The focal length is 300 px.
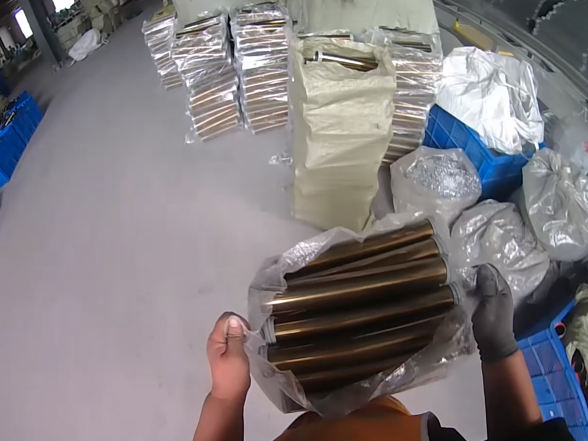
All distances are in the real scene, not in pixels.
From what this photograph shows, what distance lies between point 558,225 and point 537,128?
2.807ft

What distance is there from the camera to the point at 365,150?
1.236 m

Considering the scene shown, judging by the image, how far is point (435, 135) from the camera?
1921 mm

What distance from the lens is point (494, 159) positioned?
1.367m

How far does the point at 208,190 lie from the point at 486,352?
1965 millimetres

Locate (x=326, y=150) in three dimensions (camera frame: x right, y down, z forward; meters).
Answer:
(0.137, -0.300, 1.240)

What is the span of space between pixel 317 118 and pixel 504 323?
1.028 meters

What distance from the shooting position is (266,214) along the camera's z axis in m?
1.788

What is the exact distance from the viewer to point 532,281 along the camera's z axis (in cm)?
106.2

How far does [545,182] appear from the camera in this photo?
1034 mm

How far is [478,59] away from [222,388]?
2107 millimetres

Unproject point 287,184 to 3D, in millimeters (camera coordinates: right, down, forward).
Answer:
(-42, -234, 1948)

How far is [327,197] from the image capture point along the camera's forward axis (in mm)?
1414

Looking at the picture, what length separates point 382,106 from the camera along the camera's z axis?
113.9cm

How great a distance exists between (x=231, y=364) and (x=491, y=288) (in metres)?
0.372

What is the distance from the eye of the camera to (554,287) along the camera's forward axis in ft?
4.842

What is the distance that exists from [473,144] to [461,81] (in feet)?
1.469

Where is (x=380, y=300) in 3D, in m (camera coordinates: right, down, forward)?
(0.155, 0.142, 0.503)
